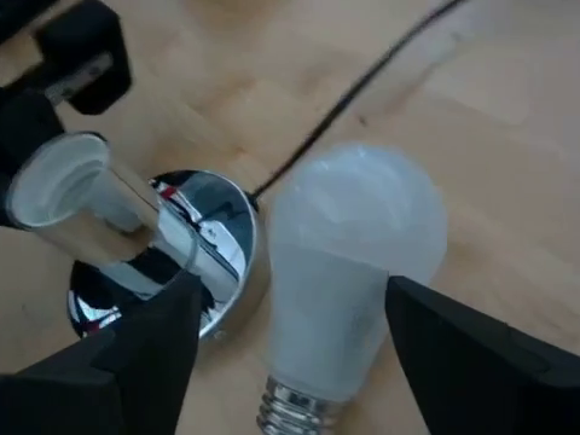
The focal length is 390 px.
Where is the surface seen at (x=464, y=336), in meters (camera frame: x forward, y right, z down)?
(0.074, 0.032, 0.022)

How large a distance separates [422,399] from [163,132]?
0.720 feet

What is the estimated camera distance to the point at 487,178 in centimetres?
17.4

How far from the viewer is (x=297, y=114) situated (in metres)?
0.23

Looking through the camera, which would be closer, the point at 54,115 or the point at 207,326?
the point at 207,326

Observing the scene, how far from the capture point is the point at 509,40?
0.685ft

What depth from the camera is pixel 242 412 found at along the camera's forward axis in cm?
15.4

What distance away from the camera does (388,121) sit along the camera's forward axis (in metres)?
0.20

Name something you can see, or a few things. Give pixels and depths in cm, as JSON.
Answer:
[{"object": "lightbulb", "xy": [352, 260], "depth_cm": 13.1}]

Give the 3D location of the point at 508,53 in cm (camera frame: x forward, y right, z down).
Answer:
(20.5, 10.8, -8.2)

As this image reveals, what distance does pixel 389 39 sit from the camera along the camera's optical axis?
0.23 m

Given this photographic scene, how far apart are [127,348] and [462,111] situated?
0.608ft

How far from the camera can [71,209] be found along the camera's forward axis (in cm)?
12.1

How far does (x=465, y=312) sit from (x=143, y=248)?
113 mm

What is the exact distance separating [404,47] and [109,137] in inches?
7.86

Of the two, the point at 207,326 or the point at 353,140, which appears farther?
the point at 353,140

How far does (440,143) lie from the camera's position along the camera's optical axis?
0.19 m

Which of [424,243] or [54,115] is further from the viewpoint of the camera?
[54,115]
